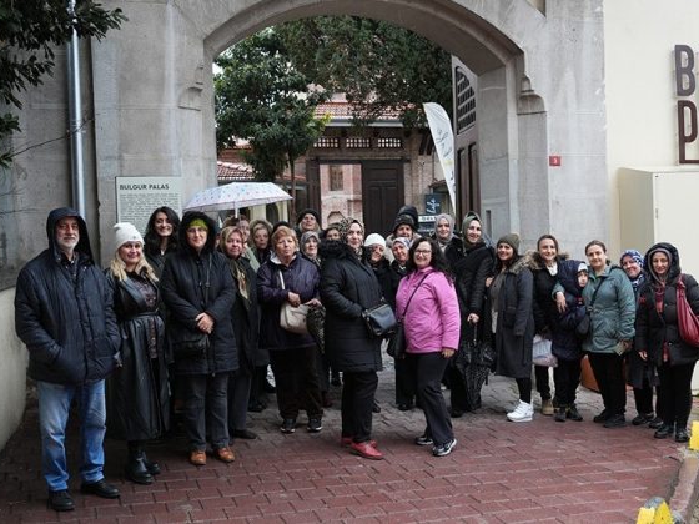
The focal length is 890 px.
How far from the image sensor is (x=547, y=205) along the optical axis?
10.0m

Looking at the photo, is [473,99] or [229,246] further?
[473,99]

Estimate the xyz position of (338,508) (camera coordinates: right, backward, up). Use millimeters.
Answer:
(-67, -5735, -1583)

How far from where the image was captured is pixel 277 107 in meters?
24.4

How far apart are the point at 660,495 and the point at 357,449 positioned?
2.29 m

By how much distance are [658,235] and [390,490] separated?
5.19 metres

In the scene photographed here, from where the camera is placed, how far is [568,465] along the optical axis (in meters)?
6.71

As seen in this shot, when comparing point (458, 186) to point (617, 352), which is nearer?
point (617, 352)

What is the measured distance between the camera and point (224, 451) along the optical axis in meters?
6.80

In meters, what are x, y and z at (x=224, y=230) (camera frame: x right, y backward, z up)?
(-1.05, -7.54, 0.27)

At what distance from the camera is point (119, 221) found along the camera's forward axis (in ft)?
28.6

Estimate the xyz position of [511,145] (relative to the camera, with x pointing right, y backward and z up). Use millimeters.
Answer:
(1863, -10210, 1345)

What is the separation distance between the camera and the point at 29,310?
5460 millimetres

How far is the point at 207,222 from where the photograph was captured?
21.7 ft

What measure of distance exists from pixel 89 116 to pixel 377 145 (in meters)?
25.5

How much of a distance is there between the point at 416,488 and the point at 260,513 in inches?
44.6

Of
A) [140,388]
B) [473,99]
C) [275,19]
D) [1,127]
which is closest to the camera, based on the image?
[140,388]

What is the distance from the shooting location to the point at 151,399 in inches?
246

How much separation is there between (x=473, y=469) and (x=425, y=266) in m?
1.62

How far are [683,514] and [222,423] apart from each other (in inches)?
132

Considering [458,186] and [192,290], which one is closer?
[192,290]

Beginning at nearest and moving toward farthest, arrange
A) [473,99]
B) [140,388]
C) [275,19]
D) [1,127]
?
[140,388]
[1,127]
[275,19]
[473,99]

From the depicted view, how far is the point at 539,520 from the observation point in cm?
547
